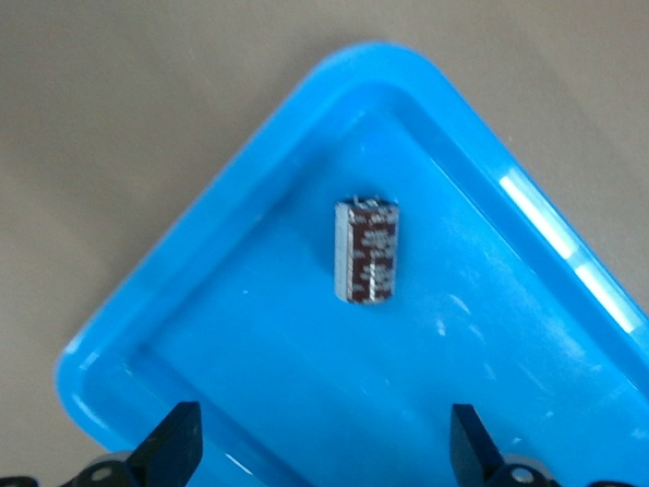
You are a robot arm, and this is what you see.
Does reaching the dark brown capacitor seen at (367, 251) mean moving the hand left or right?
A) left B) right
B) right
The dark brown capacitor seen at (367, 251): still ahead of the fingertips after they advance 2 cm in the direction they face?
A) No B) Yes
B) Yes
